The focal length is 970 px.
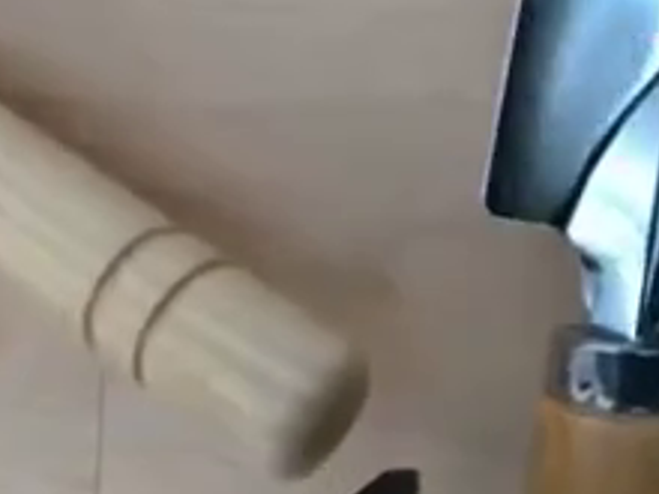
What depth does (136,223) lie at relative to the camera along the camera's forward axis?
0.102 meters

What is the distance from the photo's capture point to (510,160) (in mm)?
92

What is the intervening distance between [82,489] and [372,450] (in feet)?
0.123

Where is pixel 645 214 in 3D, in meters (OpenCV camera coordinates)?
(0.029, -0.003, 0.086)

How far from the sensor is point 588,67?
87 millimetres

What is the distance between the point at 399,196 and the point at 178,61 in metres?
0.027

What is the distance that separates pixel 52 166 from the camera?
0.106 metres

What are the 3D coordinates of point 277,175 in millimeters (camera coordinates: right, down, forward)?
(-5, -7, 104)

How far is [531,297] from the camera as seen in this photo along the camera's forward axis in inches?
3.79

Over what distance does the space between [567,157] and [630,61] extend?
1.0 cm

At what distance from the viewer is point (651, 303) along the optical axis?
0.086 meters

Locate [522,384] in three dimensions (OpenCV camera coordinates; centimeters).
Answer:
(2.0, 1.4, 9.8)

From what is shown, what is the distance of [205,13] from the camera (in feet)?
0.340

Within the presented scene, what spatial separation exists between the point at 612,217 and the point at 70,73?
61 millimetres

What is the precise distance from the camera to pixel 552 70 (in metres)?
0.089

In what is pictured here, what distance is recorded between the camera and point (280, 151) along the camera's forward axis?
0.339ft

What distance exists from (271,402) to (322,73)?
0.033 m
